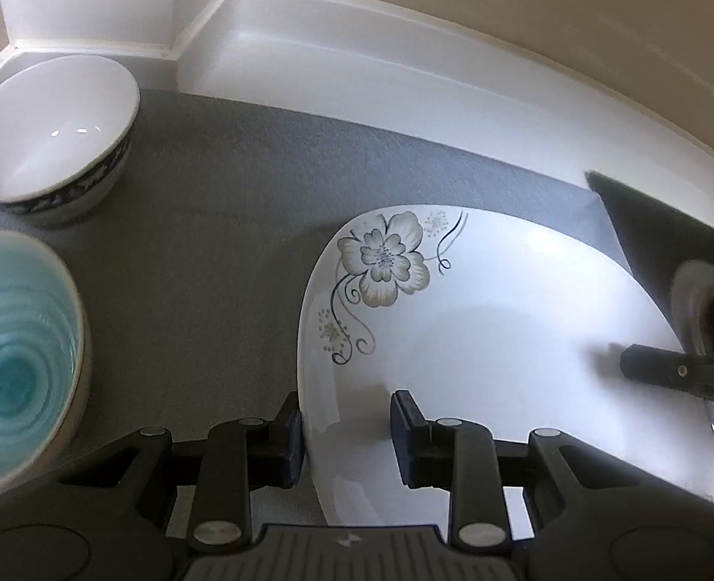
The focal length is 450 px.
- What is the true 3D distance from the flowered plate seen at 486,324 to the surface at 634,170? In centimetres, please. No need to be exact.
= 34
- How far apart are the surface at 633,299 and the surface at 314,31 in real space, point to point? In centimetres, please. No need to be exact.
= 31
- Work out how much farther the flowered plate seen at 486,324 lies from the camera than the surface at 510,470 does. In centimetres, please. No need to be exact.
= 11
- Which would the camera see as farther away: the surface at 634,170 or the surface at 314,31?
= surface at 634,170
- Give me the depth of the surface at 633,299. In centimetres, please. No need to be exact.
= 22
